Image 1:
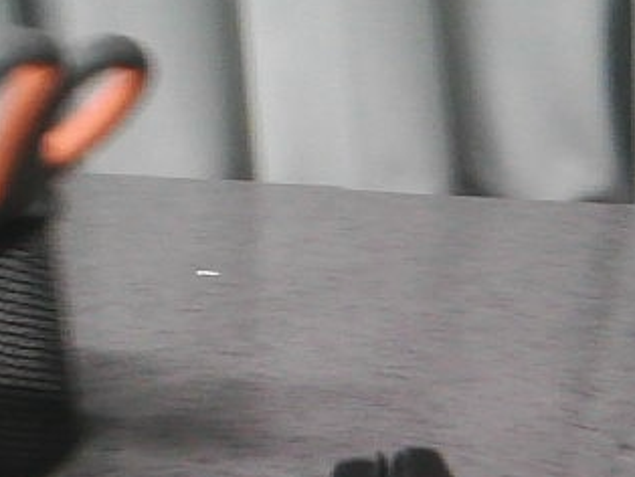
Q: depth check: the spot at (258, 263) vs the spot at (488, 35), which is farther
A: the spot at (488, 35)
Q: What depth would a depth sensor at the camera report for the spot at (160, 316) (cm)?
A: 48.3 centimetres
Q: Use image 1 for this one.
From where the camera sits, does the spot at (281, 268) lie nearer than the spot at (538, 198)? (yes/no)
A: yes
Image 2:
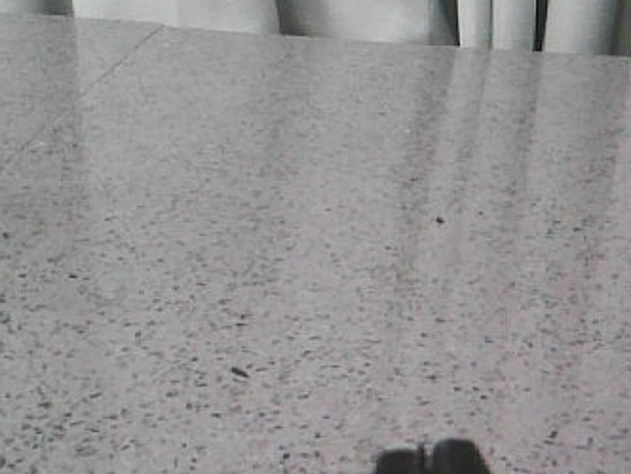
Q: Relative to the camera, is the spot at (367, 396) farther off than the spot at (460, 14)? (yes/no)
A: no
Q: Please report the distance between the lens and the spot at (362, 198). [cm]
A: 37.9 centimetres
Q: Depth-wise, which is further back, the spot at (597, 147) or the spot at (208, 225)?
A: the spot at (597, 147)
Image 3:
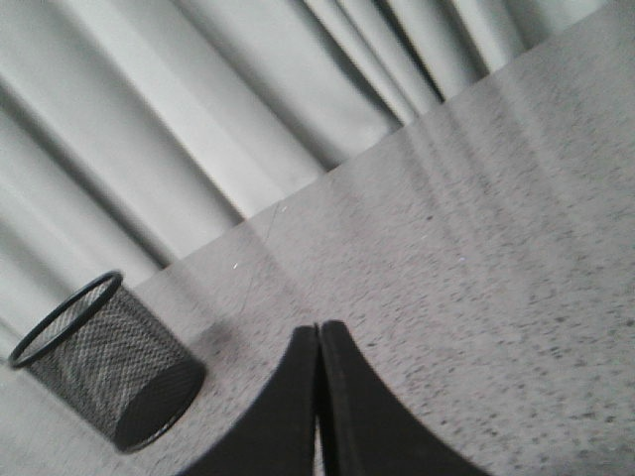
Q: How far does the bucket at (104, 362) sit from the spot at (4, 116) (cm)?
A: 48.3 centimetres
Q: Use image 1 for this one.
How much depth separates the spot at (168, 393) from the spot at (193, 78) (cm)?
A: 24.3 centimetres
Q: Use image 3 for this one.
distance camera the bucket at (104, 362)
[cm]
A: 31.0 centimetres
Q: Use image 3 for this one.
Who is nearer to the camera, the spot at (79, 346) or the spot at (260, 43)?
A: the spot at (79, 346)
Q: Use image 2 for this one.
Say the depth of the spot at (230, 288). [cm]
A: 31.2 centimetres
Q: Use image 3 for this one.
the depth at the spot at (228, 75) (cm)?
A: 59.9 centimetres
